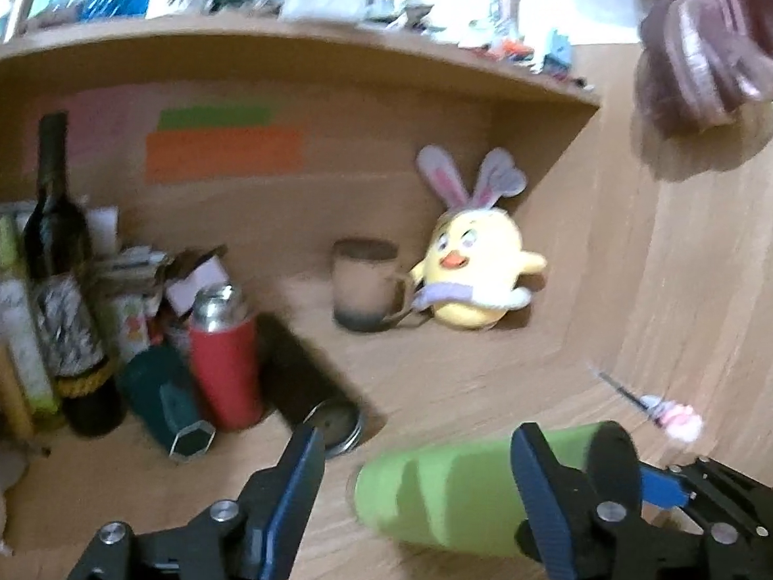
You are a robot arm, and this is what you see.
> After mirroring the image left-to-right, would the wine bottle seen at (74, 328) sit to the left or right of the yellow plush chick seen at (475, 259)?
right
> In 'the yellow plush chick is ___ the camera than the wine bottle seen at (74, 328)', which phrase, farther from or closer to, would make the sentence wrong?
closer to
> Trimming a strip off just one side edge, which side, right or left, would you crop to cut out the wine bottle seen at (74, 328) but keep the yellow plush chick?
left
